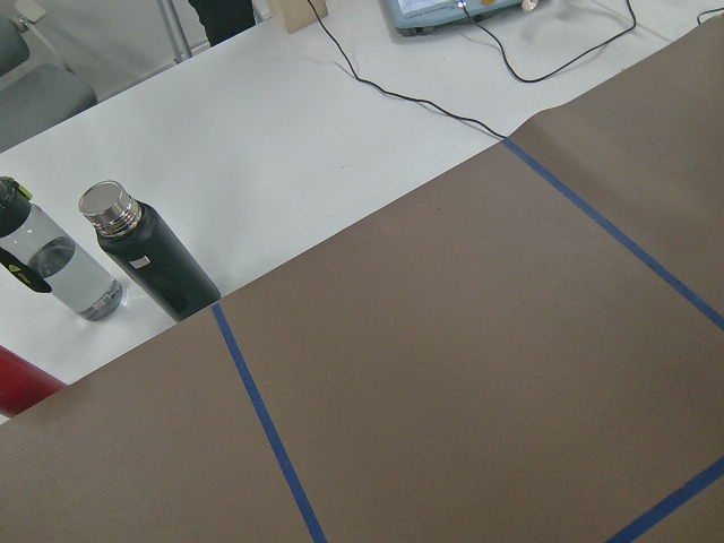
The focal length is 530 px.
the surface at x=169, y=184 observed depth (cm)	88.2
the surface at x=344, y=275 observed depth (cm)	58.4
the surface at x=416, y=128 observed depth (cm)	84.5
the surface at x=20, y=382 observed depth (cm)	59.3
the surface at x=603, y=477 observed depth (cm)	42.5
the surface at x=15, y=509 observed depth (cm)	50.6
